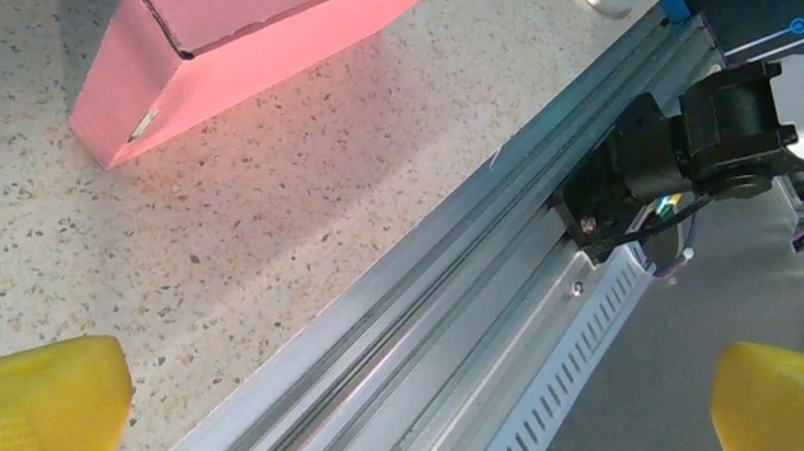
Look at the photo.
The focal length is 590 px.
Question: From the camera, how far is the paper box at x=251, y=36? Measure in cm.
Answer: 19.3 cm

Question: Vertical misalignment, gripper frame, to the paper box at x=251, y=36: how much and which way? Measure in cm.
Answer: up: 2.0 cm

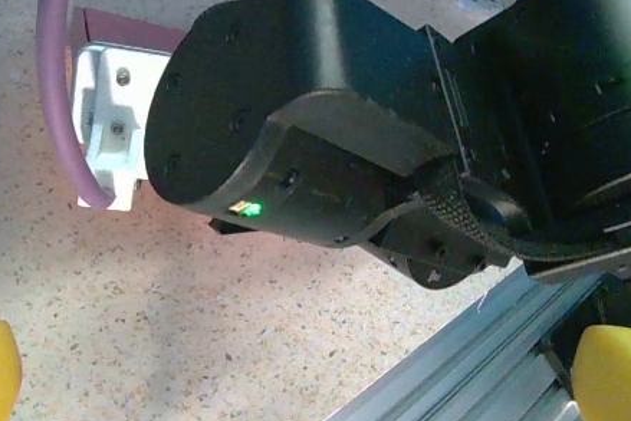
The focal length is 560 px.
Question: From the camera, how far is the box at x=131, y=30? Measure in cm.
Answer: 39.0 cm

